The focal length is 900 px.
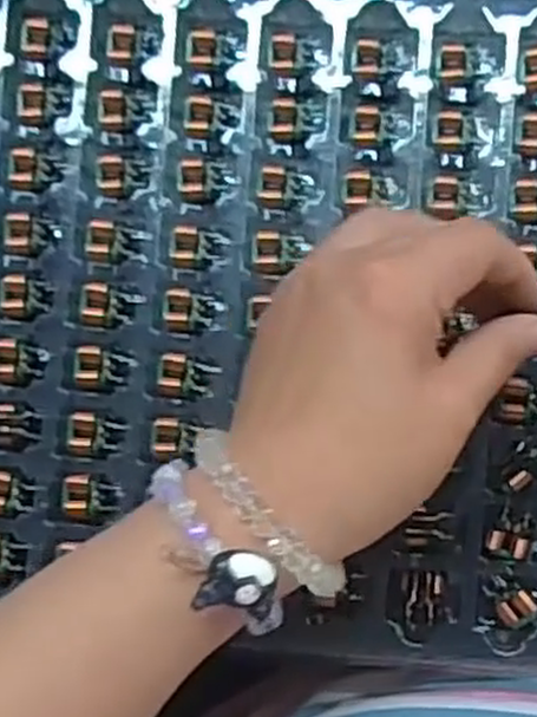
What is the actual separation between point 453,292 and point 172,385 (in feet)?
0.410

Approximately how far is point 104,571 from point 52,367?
0.116m

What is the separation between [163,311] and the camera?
342 millimetres

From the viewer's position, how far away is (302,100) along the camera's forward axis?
0.344m

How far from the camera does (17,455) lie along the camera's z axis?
0.339m

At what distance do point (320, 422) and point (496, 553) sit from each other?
0.106 metres

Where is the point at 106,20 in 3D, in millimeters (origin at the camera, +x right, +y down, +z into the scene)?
(-55, -119, 360)

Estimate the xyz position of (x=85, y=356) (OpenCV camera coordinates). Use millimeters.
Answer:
(-64, 1, 342)

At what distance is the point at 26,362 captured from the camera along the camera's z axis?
347 mm

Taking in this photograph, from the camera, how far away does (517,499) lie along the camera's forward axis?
0.302 meters

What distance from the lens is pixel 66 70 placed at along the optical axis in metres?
0.361

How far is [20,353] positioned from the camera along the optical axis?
34.8 centimetres

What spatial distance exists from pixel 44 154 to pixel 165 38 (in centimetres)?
6.1

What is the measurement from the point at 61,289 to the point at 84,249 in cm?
1.7

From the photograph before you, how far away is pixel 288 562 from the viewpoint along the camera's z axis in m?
0.234

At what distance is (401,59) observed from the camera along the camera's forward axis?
339mm

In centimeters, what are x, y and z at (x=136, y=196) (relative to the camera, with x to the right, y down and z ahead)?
(-4.6, -5.6, 35.0)

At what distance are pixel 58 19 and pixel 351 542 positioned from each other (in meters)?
0.232
